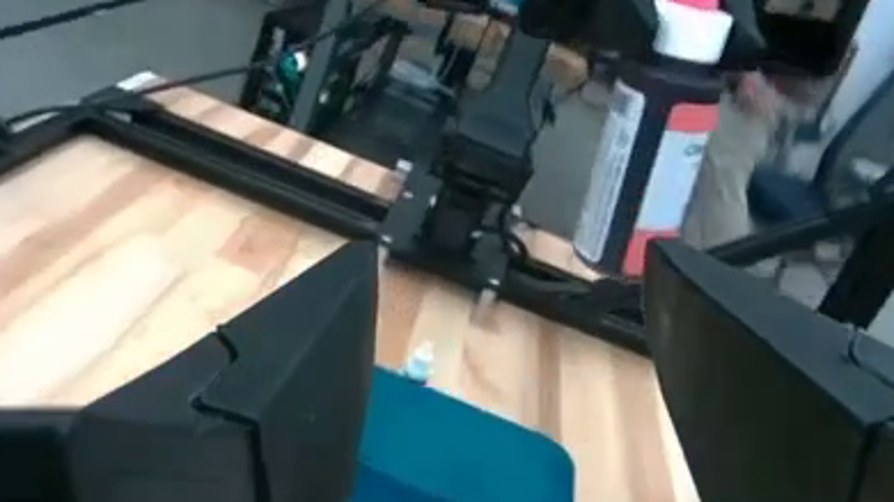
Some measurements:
what is distance of the bottle at (665, 90) to the camera
Give it in m. Number only. -> 0.236
Which way must you shift to be aligned with the bottle at (665, 90): left or right? -> right
